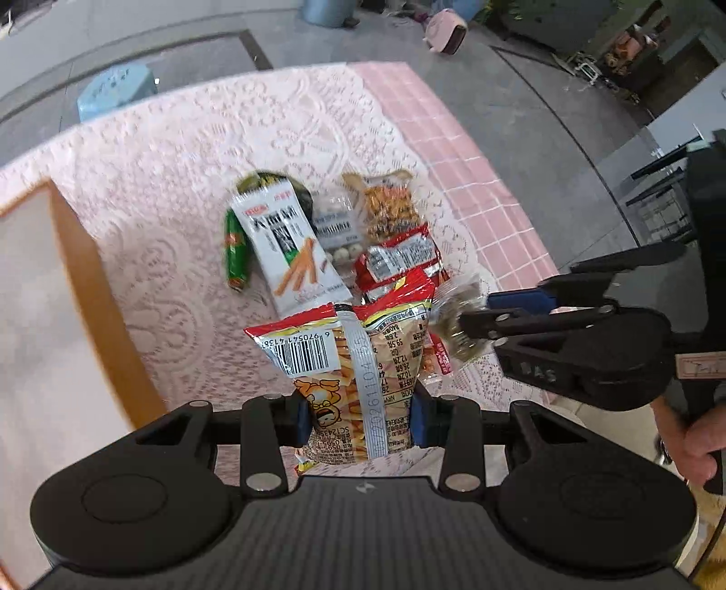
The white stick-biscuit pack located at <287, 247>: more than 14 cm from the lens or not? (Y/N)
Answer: Y.
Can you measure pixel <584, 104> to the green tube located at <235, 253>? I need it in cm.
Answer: About 295.0 cm.
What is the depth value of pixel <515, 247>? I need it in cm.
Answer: About 45.8 cm.
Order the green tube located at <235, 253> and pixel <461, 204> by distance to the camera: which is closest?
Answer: The green tube located at <235, 253>.
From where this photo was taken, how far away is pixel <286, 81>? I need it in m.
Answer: About 0.427 m.
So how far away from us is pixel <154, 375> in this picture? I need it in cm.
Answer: About 26.5 cm.
